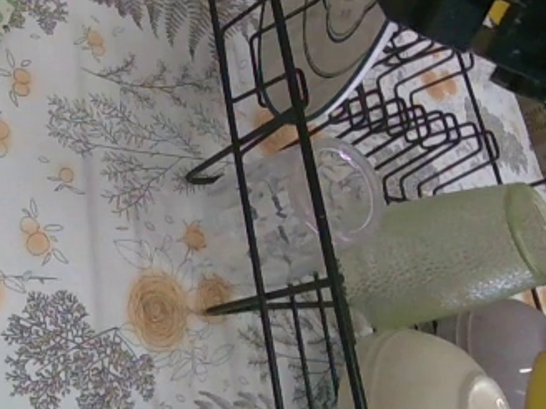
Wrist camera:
Question: Judging from the image, how far is the spot at pixel (180, 376) from the cream bowl at (436, 393)? (Unit: centimeters) Answer in JSON.
Answer: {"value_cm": 14.1}

Question: Farther one, the cream bowl at (436, 393) or the spot at pixel (423, 97)? Answer in JSON.
Answer: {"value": "spot at pixel (423, 97)"}

Question: Can you tell if the lavender bowl at (513, 343) is more than 73 cm away from the camera? Answer in JSON.
Answer: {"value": false}

Question: How far back from the spot at pixel (147, 320) is the spot at pixel (370, 135) along the optical axis? (Unit: centimeters) Answer in JSON.
Answer: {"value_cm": 22.4}

Question: Is the spot at pixel (420, 9) further back in the scene than the spot at pixel (180, 376)? Answer in JSON.
Answer: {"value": false}

Question: Estimate, in the real 3D scene, the distance from the lavender bowl at (513, 343) to the spot at pixel (478, 301). (Unit: centimeters) Answer in JSON.
Answer: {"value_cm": 7.3}

Question: What's the range from the camera to the spot at pixel (478, 301)? (Unit: centimeters) Answer in JSON.
Answer: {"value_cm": 39.8}

Question: Need depth of the spot at pixel (337, 378) from the camera. (Unit: centimeters) Answer in JSON.
Answer: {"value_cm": 44.1}

